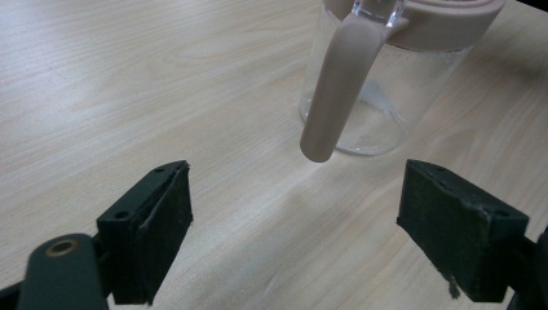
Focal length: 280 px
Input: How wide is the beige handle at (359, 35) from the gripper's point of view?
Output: 1.6 centimeters
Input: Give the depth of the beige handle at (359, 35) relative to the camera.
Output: 10.2 centimeters
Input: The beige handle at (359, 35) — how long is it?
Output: 6.5 centimeters
